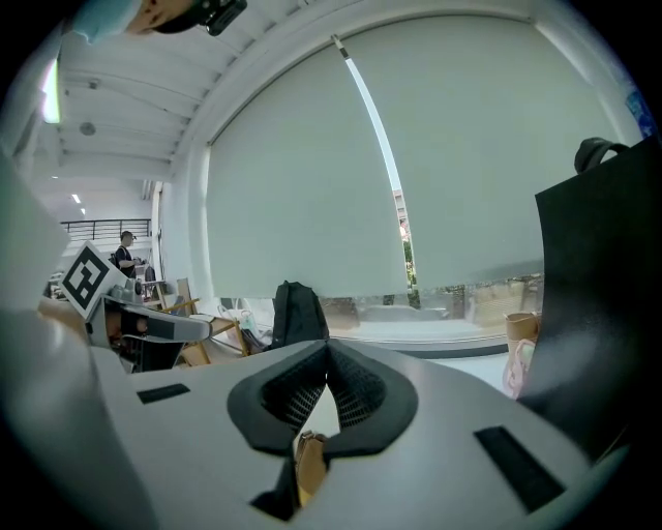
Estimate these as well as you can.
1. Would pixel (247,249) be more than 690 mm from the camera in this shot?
Yes
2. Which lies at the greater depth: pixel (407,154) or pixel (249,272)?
pixel (249,272)
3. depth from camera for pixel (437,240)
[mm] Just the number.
541
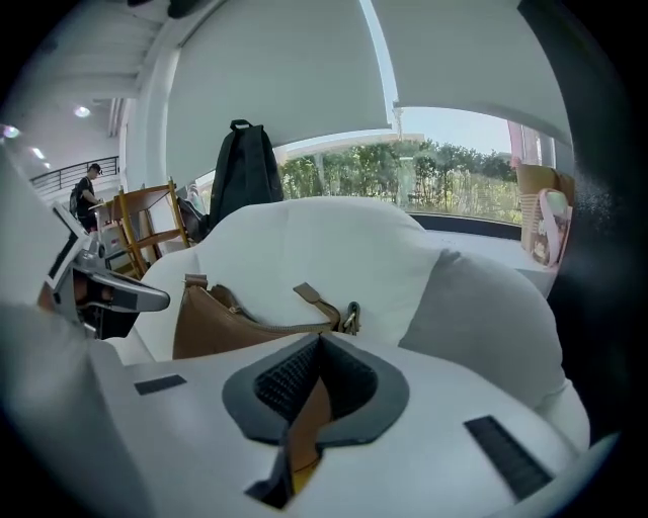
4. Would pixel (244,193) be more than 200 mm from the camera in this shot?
Yes
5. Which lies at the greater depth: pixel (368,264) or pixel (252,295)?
pixel (252,295)
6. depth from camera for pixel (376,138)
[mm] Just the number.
498
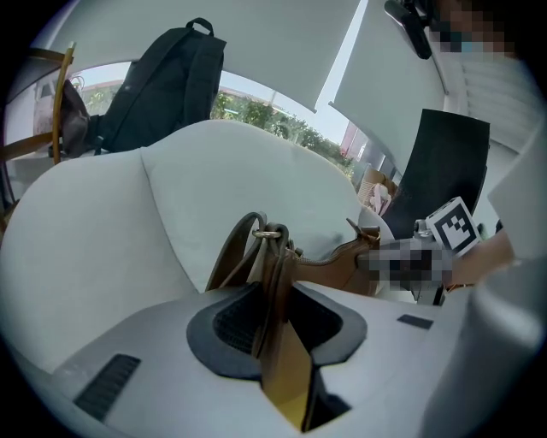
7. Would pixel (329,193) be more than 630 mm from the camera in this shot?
No
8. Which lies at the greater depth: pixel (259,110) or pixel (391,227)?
pixel (259,110)
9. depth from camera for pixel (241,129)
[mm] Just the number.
183
